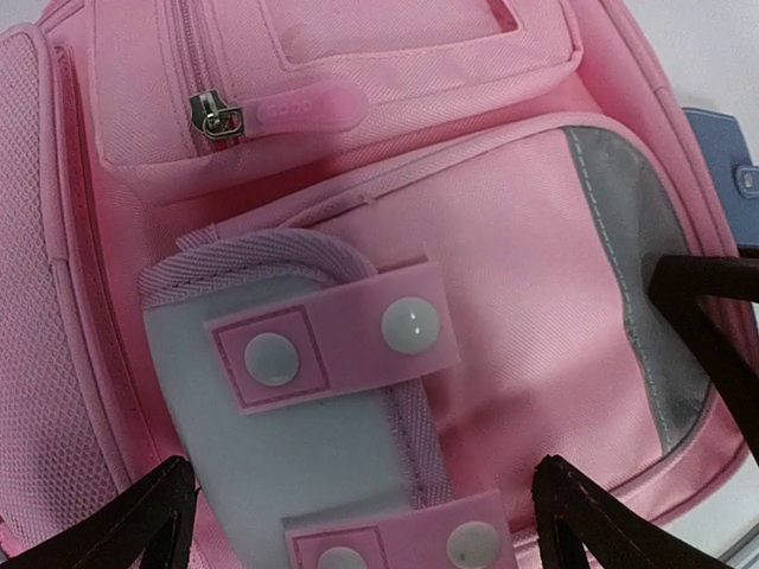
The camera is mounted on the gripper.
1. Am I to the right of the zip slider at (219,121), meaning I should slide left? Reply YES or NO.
YES
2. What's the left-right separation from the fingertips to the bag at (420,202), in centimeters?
1.2 centimeters to the right
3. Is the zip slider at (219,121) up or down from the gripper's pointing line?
up
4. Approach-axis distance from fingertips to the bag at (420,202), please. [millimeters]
about 37 millimeters
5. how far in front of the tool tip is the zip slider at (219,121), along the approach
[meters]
about 0.038 meters
